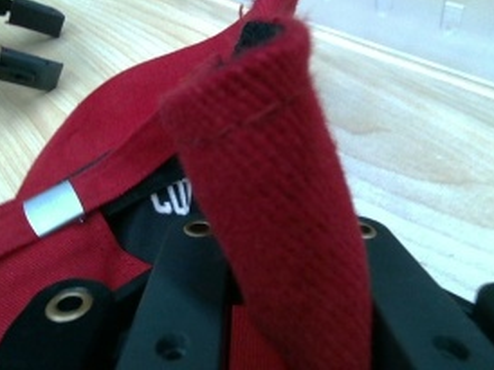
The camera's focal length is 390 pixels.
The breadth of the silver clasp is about 2.7 centimetres.
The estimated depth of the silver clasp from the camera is 18.9 centimetres.
